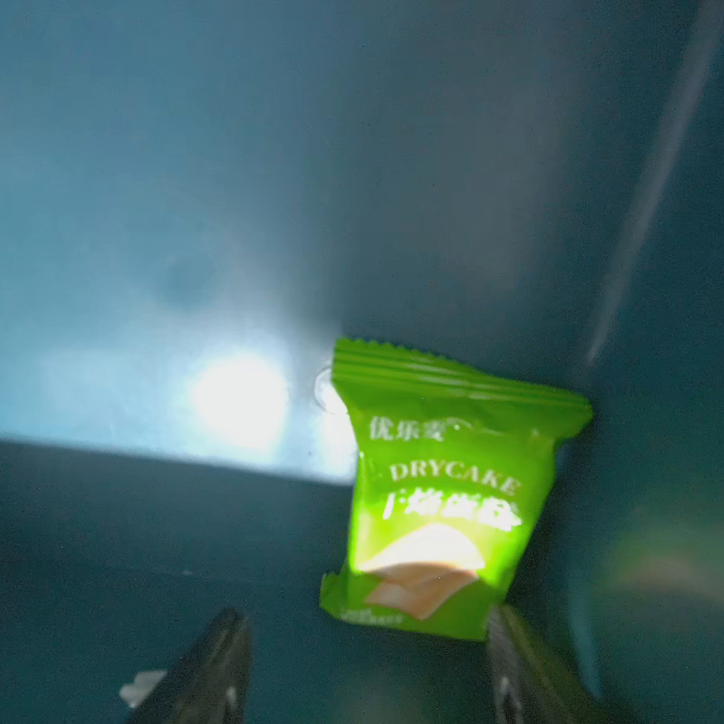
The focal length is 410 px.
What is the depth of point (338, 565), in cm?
13.1
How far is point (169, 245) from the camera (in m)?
0.089
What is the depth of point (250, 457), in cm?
11.4
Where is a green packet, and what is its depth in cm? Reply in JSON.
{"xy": [458, 433], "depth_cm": 9.2}
